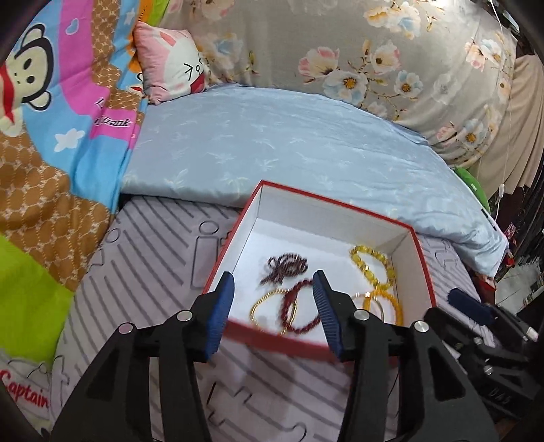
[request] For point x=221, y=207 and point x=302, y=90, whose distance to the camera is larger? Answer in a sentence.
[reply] I'd go with point x=302, y=90.
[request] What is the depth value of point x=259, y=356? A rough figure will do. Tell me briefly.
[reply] Roughly 17 cm.
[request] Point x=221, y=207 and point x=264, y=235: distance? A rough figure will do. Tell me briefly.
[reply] Estimated: 8 cm.
